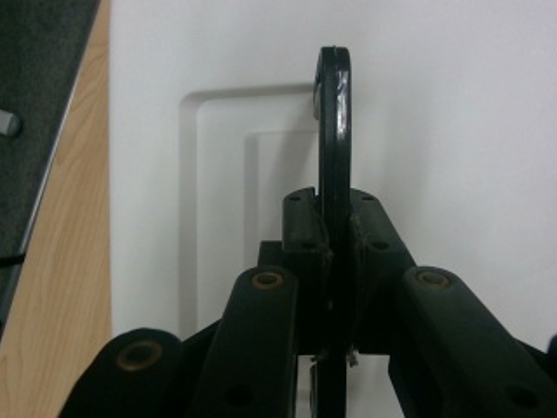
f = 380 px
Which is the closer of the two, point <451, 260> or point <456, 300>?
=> That would be point <456, 300>.
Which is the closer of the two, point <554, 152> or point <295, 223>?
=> That would be point <295, 223>.
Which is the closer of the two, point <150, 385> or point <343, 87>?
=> That would be point <150, 385>.
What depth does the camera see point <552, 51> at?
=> Roughly 14.0cm from the viewpoint.
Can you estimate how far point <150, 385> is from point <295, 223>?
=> About 4.9cm.
